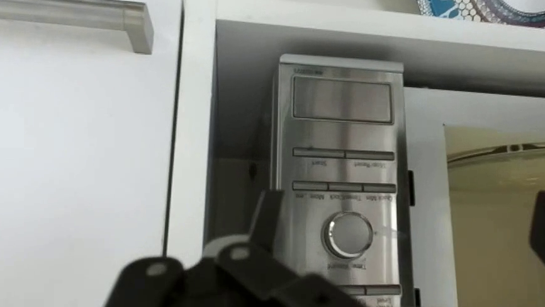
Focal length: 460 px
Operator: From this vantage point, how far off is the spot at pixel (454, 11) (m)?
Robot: 0.710
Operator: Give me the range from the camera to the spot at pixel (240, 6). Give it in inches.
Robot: 11.8
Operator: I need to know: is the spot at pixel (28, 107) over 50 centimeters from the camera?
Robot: no
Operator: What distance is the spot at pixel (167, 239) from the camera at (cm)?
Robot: 26.6
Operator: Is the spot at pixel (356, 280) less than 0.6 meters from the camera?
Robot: yes
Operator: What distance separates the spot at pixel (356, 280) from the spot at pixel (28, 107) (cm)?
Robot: 21.1
